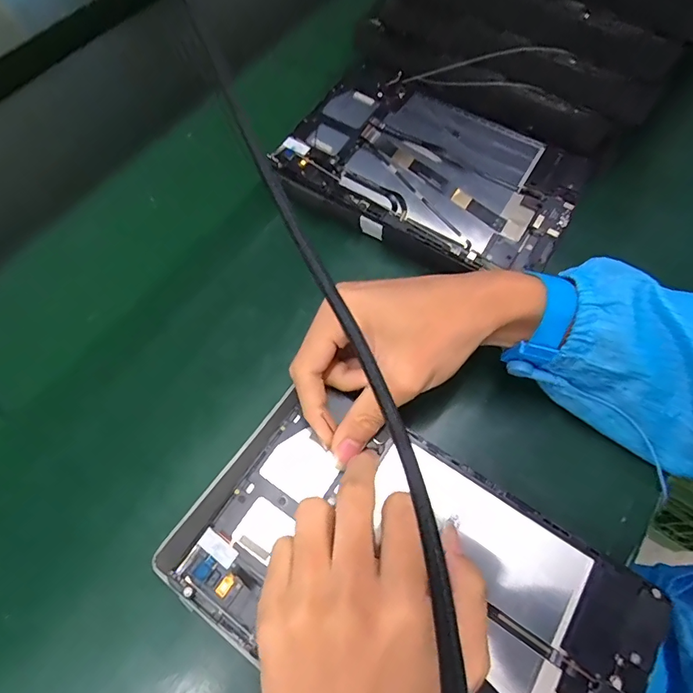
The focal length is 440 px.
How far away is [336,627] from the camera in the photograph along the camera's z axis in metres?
0.188

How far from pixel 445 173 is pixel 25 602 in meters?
0.427

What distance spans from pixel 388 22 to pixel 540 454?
0.386 metres

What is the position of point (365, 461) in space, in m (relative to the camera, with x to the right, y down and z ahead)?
(0.011, 0.063, 0.245)

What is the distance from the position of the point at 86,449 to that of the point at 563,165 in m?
0.438

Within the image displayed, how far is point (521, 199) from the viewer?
35.9cm

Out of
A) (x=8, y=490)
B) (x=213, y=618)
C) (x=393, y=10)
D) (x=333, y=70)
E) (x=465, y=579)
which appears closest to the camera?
(x=465, y=579)

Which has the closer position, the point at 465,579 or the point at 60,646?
the point at 465,579

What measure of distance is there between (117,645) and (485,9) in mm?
521

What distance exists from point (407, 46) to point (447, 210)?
0.552ft

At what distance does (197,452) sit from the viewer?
311 millimetres

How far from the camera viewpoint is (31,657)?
0.262 meters

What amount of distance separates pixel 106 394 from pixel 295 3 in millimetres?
589

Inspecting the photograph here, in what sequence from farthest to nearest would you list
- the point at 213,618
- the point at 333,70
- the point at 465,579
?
the point at 333,70 → the point at 213,618 → the point at 465,579

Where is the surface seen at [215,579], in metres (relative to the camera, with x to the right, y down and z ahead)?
(-0.074, 0.132, 0.251)

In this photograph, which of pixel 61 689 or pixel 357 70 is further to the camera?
pixel 357 70

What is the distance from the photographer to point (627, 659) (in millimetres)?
235

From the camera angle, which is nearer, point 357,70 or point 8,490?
point 8,490

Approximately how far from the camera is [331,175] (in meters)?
0.369

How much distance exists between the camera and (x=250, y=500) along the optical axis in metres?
0.269

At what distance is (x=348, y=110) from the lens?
15.68 inches

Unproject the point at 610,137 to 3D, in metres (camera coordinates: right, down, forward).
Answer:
(0.218, -0.173, 0.366)

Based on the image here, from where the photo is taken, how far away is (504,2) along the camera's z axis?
0.345 metres
